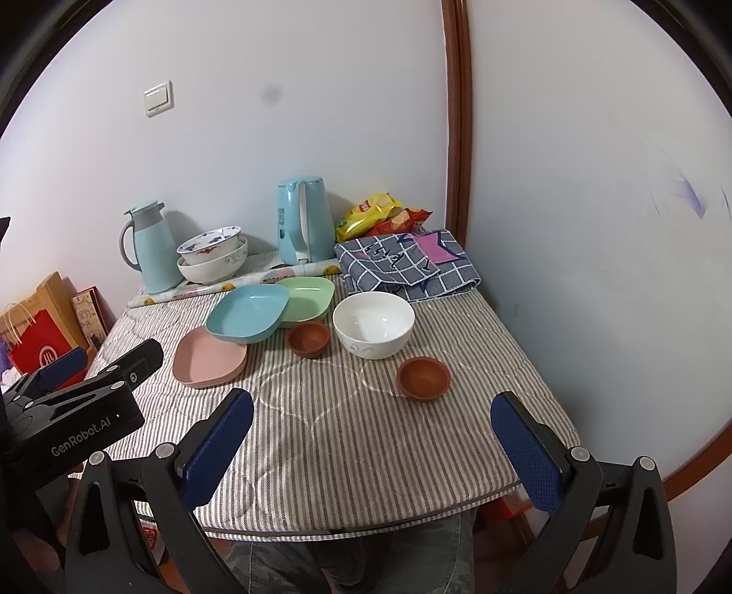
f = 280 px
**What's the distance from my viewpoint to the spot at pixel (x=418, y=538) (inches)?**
11.5 in.

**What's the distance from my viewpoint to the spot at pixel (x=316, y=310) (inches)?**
20.7 in.

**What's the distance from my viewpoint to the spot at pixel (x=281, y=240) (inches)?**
24.8 in.

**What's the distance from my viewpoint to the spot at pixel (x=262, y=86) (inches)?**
19.6 in.

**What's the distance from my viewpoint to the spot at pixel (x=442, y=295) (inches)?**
21.8 in.

